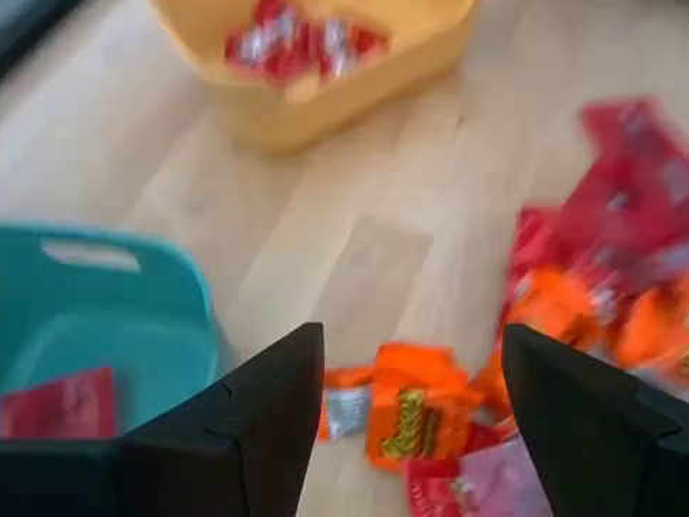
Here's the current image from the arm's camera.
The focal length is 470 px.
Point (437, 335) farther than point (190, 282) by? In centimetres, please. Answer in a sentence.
That's about 4.4 cm.
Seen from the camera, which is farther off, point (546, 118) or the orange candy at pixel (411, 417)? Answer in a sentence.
It would be point (546, 118).
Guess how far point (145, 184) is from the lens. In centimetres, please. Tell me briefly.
Roughly 32.1 cm.
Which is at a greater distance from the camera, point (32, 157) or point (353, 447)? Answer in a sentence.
Point (32, 157) is farther.
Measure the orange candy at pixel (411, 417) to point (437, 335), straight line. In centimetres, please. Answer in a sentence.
That's roughly 5.9 cm.
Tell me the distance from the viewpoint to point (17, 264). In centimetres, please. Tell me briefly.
23.2 cm from the camera.
